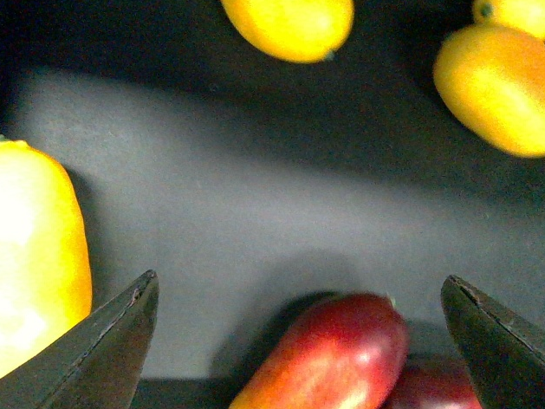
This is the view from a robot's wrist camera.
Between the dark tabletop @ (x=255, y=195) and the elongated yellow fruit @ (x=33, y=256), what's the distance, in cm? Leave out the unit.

12.0

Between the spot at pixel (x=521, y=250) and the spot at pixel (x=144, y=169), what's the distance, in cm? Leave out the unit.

29.2

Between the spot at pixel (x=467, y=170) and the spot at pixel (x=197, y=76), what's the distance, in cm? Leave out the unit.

20.9

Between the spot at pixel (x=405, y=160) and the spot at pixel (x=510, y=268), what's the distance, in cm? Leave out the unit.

12.8

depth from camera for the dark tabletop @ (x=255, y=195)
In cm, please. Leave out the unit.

21.7

